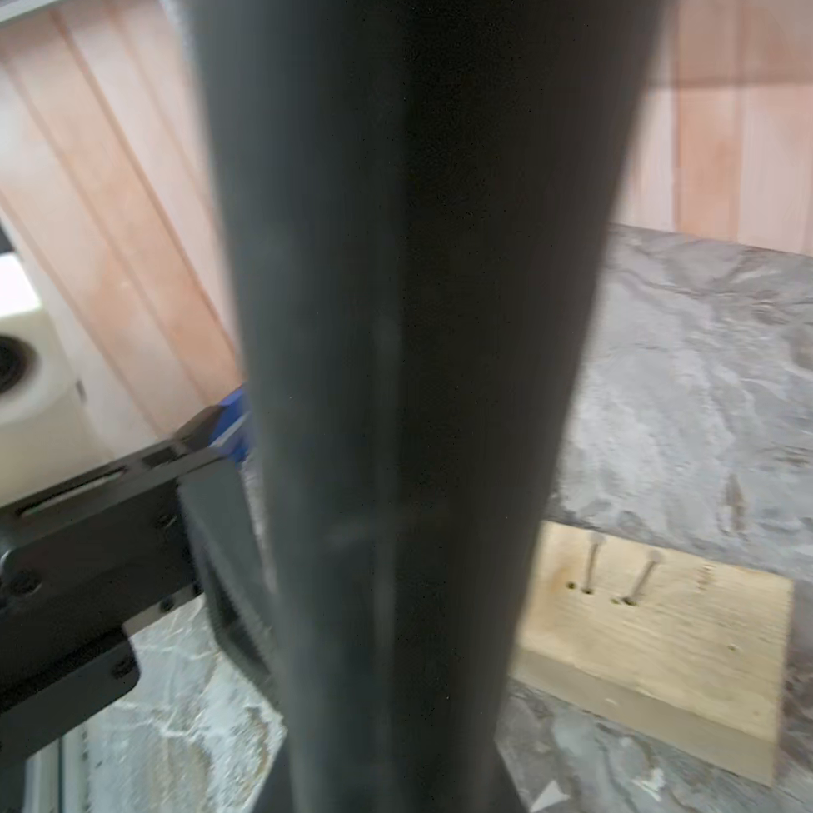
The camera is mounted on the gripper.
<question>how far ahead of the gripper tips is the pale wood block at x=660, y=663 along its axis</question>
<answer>4.9 inches.</answer>
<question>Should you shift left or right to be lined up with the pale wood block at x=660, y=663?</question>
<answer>Right.</answer>
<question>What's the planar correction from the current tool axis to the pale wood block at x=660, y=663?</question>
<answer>Right by 5.1 inches; down by 5.6 inches.</answer>
